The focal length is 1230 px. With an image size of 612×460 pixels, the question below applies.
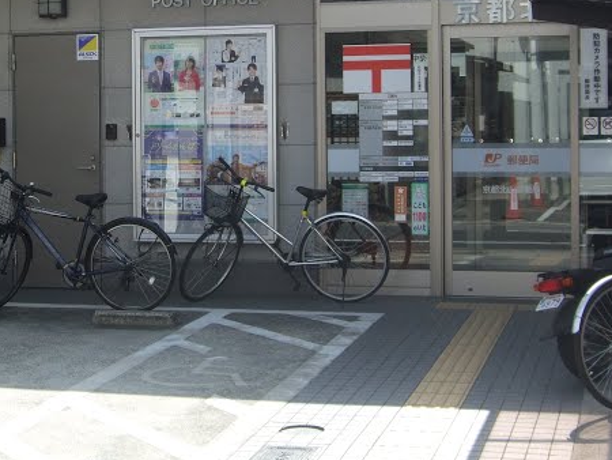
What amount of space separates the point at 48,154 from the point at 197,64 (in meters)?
1.77

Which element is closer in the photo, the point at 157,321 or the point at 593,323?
the point at 593,323

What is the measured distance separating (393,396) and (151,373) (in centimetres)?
176

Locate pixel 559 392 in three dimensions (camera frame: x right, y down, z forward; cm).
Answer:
(157, 101, 810)

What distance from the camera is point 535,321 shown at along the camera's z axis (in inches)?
404

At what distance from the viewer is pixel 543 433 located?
724cm

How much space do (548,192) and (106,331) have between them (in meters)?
4.03

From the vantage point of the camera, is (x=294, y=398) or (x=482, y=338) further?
(x=482, y=338)

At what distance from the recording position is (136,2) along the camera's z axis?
11733mm

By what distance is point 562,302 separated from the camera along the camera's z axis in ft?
25.5

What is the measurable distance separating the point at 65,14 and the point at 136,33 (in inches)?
29.7

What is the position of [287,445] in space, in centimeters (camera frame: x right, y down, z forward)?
(-11, 120, 709)

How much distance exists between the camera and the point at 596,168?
11.0 m

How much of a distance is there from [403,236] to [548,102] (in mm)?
1742

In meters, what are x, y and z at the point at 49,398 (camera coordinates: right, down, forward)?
(-1.68, 1.10, 8.09)

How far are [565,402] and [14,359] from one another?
396 cm

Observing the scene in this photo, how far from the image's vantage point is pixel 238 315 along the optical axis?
1070 cm

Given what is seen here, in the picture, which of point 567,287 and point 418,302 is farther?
point 418,302

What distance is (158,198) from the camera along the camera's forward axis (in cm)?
1187

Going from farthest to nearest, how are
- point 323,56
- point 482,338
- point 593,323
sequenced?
1. point 323,56
2. point 482,338
3. point 593,323

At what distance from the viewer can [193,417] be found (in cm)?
767

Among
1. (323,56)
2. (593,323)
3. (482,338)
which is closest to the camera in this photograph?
(593,323)

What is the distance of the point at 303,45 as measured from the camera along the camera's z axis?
451 inches
